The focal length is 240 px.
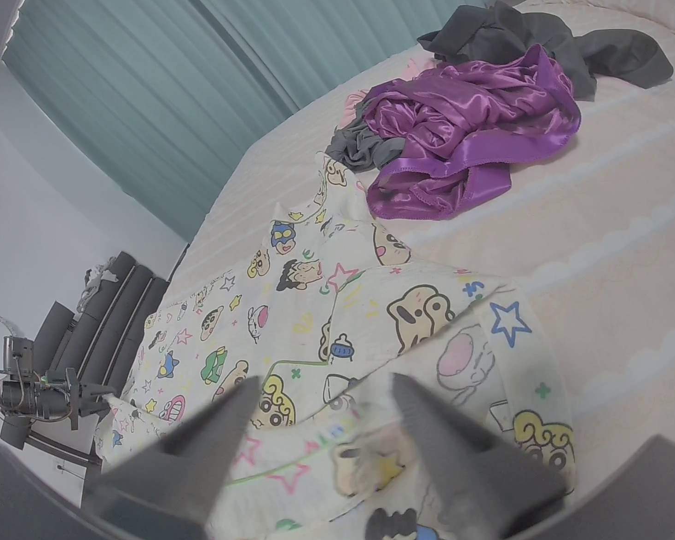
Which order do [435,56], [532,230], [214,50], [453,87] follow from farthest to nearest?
[214,50], [435,56], [453,87], [532,230]

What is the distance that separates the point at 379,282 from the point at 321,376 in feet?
0.26

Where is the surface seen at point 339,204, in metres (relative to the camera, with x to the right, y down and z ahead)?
(0.002, -0.070, 0.252)

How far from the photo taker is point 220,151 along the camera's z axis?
1470 millimetres

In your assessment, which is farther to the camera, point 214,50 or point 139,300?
point 139,300

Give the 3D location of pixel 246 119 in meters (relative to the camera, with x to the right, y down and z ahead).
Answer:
(-0.584, -0.979, 1.311)

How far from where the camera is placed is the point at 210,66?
1021mm

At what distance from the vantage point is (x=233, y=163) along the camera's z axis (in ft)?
5.09

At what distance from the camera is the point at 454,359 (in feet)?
0.43

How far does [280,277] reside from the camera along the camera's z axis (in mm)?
272

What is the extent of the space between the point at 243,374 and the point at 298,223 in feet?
0.65

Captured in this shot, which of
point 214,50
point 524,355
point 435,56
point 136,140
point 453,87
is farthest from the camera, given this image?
point 136,140

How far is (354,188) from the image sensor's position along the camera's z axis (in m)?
0.25

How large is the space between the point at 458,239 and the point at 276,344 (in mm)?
177

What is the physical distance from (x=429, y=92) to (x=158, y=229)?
2.38 metres

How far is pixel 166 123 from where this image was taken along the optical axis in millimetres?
1249

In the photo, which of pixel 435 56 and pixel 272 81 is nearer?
pixel 435 56

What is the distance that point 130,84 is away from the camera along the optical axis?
38.21 inches

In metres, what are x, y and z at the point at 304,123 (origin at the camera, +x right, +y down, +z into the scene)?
(-0.109, -0.503, 0.733)

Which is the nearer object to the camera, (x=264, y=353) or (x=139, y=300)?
(x=264, y=353)

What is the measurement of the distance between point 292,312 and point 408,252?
11.6cm

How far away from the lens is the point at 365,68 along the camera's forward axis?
3.578 feet

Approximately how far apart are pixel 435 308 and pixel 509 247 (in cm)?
7.9
